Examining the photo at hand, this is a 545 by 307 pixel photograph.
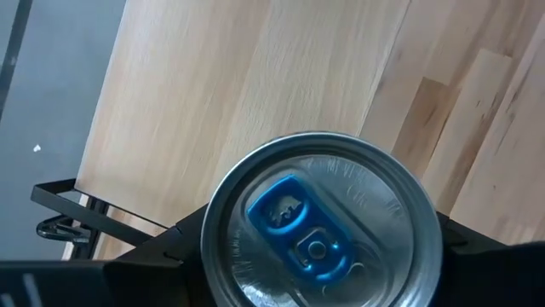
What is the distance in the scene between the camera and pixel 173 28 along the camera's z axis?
0.200 metres

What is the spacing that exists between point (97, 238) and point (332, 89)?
0.376 metres

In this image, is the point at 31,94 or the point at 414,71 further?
the point at 31,94

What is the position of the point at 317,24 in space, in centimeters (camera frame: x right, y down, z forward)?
(2.9, -8.9, 18.6)

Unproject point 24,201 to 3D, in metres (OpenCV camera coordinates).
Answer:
(-1.267, 0.233, 1.384)

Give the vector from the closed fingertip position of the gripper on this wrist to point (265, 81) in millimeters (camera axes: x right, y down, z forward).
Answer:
(-16, -71, 84)

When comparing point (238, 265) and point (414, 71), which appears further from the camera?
point (414, 71)

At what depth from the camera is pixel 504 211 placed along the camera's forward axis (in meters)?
0.309

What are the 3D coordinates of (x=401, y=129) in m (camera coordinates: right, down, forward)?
(0.149, -0.031, 0.322)

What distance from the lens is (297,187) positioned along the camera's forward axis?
68mm

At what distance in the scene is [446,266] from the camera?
64 millimetres

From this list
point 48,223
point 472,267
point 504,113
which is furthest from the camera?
point 48,223

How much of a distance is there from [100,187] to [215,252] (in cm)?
19.1

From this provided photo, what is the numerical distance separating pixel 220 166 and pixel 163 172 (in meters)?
0.044

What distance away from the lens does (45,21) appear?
1299mm

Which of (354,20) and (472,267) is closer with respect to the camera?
(472,267)

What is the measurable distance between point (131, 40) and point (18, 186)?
1.691 m

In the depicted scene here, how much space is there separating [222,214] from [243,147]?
0.425 ft

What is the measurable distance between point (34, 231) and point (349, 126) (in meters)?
1.793

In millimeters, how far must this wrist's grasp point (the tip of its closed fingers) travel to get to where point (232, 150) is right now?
101

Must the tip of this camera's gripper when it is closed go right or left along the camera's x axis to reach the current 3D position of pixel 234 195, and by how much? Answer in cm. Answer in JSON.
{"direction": "left", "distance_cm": 2.0}

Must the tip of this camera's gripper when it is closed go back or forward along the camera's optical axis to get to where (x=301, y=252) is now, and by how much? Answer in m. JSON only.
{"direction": "back", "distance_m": 0.042}

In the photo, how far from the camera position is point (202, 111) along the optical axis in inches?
7.90

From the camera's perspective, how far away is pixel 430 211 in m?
0.064

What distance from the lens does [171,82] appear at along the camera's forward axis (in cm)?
20.3

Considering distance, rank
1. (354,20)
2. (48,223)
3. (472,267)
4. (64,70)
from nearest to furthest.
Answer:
1. (472,267)
2. (354,20)
3. (48,223)
4. (64,70)

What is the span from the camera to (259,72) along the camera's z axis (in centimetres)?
19.4
